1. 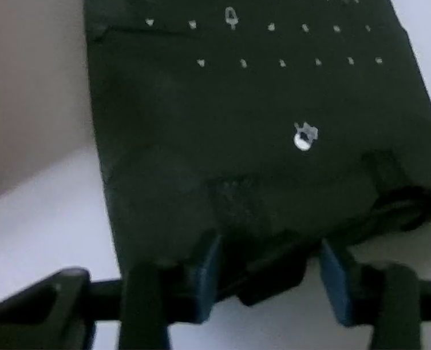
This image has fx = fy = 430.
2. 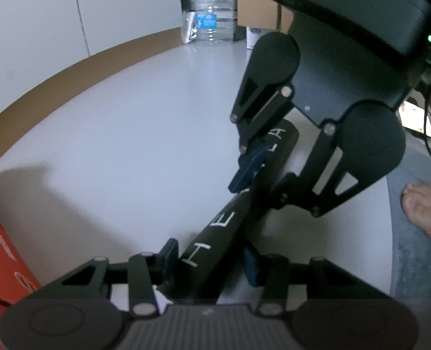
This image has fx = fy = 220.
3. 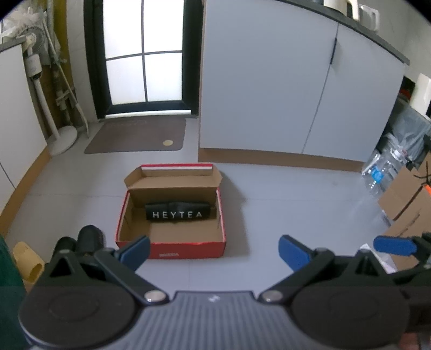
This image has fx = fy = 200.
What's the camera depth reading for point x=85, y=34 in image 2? 14.5 inches.
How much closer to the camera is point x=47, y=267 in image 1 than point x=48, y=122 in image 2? 8.5 inches.
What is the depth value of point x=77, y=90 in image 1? 7.7 inches.
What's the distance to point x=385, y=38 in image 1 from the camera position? 10.2 inches.
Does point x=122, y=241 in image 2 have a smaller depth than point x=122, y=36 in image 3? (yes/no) Yes.
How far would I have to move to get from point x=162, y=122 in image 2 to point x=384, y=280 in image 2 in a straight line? 14.1 inches.
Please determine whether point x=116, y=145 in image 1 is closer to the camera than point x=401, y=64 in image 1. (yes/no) Yes.
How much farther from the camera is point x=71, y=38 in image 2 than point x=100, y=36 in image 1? 5.5 inches.
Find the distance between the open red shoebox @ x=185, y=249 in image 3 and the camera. 20.5 inches.
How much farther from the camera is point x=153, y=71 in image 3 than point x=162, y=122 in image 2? 26.7 inches.
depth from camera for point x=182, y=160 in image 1 7.5 inches.
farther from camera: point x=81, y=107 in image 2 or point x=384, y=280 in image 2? Point x=81, y=107 in image 2.
